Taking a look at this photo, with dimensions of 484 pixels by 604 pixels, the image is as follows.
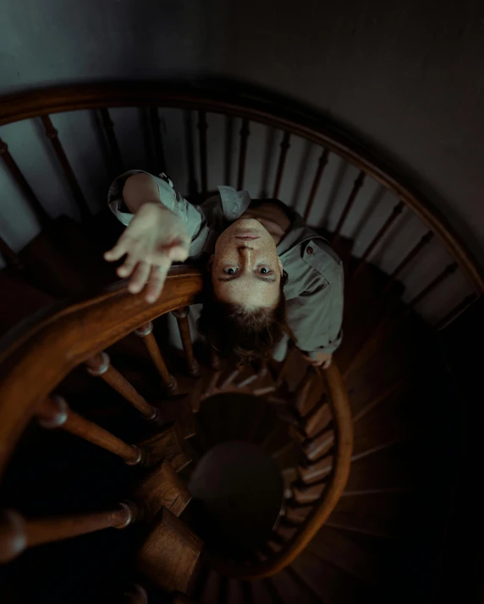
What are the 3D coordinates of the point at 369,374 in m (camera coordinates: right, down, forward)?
(0.63, 0.36, 1.86)

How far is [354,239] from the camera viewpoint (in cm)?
207

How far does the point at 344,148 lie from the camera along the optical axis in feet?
5.02

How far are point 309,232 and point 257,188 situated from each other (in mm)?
848

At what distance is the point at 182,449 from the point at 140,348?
0.41 metres

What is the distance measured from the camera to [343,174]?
183cm

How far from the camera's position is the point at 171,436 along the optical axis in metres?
1.17

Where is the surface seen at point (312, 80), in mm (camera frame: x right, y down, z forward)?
(288, -904, 1521)

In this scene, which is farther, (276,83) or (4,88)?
(276,83)

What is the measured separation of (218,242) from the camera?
1021mm

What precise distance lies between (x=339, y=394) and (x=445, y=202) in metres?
0.91

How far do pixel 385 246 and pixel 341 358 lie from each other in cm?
66

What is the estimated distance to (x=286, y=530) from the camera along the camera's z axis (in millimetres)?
2037

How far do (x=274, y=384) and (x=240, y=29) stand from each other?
1.51m

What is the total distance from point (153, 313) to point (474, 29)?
134 cm

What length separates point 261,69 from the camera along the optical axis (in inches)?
60.2

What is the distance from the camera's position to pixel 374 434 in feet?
5.90

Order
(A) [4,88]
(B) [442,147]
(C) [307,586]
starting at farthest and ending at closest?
1. (C) [307,586]
2. (B) [442,147]
3. (A) [4,88]

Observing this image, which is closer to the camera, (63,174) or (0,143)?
(0,143)

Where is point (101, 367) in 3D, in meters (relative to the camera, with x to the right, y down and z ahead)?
(-0.29, 0.13, 0.76)

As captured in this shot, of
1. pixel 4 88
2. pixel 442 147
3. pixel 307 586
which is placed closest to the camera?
pixel 4 88

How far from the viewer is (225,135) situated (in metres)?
1.81

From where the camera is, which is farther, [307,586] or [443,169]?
[307,586]
